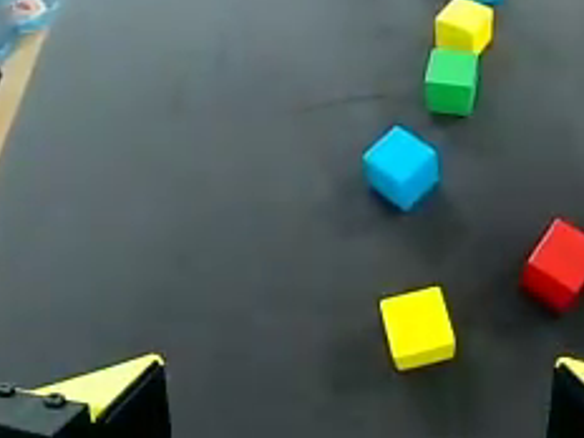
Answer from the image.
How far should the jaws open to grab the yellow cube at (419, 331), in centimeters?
3.1 cm.

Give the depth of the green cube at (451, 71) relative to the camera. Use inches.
12.8 in.

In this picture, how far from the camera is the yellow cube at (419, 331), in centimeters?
24.1 cm.

